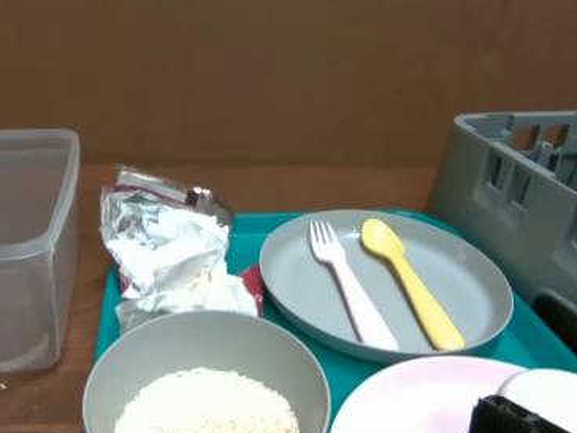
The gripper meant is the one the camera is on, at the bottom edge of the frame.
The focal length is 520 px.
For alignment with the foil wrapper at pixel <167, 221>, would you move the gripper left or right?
It's left for the foil wrapper at pixel <167, 221>.
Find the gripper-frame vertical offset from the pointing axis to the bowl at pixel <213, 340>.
You'd move 11.7 centimeters down.
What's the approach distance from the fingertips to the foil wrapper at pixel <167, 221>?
28.2 centimeters along the approach axis.
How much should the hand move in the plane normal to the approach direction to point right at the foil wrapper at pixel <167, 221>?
Shift 4.6 centimeters left and 9.0 centimeters down.
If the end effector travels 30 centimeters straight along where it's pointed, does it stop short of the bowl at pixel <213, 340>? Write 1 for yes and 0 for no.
0
